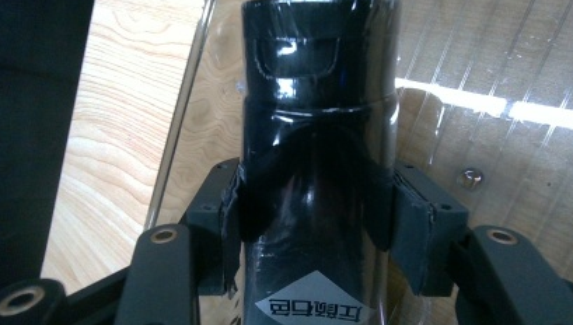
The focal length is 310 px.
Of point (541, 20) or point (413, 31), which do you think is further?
point (413, 31)

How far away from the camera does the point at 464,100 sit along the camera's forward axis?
0.382 feet

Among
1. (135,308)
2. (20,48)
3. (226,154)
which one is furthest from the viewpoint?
(20,48)

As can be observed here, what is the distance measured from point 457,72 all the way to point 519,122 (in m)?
0.028

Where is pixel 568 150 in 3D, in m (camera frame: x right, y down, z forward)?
(0.094, -0.004, 0.101)

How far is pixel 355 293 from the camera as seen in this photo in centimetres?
7.6

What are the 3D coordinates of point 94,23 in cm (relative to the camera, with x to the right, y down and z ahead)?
(-16.5, -12.0, 25.9)

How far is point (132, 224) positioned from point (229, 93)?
13.2 cm

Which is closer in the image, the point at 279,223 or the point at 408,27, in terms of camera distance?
the point at 279,223

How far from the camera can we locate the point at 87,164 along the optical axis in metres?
0.265

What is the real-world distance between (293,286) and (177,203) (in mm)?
150

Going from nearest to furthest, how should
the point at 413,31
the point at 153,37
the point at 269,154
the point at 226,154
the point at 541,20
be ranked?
the point at 269,154, the point at 541,20, the point at 413,31, the point at 226,154, the point at 153,37

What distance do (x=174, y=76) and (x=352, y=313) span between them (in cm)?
18.6

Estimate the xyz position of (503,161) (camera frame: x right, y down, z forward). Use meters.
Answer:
(0.079, 0.000, 0.110)

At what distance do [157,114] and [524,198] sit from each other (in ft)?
0.694

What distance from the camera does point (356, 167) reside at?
2.73 inches

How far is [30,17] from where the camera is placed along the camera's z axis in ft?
2.586

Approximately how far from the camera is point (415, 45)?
0.413ft

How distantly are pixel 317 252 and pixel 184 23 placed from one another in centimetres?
18.8

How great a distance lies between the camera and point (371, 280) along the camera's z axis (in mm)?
78

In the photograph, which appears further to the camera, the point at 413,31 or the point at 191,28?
the point at 191,28

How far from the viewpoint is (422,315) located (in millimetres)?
123

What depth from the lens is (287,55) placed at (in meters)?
0.063
